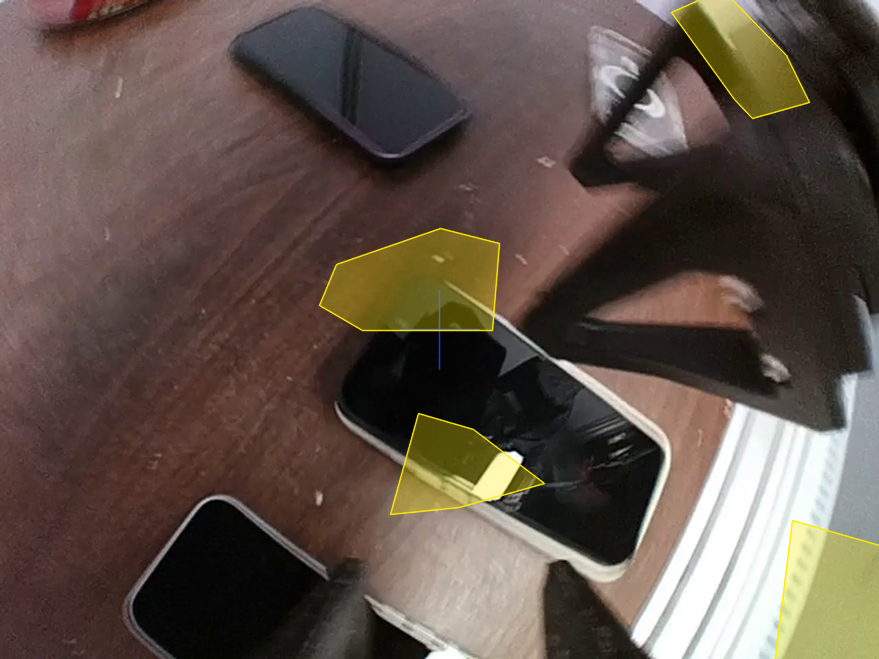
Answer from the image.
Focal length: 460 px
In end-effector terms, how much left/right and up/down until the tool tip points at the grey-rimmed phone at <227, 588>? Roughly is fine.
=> 9 centimeters left and 6 centimeters down
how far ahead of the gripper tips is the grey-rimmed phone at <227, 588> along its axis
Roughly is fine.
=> 3 centimeters
